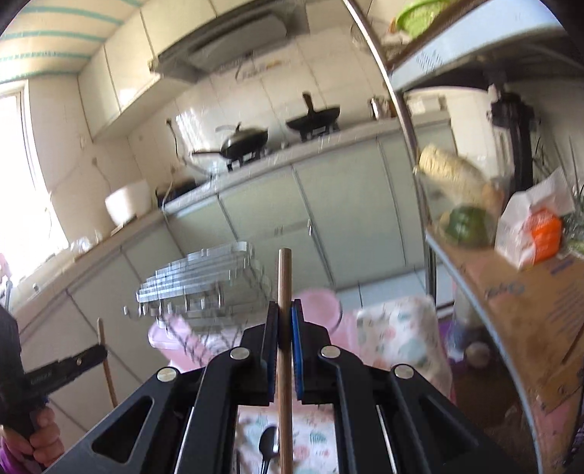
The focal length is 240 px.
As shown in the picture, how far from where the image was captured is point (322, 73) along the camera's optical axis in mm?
1269

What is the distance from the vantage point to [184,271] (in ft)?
0.744

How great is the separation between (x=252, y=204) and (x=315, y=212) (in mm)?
298

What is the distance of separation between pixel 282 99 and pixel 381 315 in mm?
1470

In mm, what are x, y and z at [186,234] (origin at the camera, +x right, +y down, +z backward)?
(-585, -17, -1231)

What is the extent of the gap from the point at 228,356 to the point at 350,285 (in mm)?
1217

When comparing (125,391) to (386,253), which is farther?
(386,253)

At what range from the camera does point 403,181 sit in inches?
37.79

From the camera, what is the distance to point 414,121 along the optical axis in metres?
0.838

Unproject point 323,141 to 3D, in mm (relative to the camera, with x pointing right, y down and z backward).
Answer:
(134, -405, -941)

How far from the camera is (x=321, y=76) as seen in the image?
128.0 centimetres

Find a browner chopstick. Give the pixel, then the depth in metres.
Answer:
(285,283), 0.121 metres

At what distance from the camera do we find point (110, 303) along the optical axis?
0.737m

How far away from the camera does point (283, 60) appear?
1.256m

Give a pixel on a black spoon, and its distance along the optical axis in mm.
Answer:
[268, 448], 213 mm

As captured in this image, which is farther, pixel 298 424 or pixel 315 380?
pixel 298 424

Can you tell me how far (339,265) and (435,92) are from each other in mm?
1009

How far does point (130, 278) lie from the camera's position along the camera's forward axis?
2.897 ft

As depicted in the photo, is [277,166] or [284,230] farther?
[284,230]
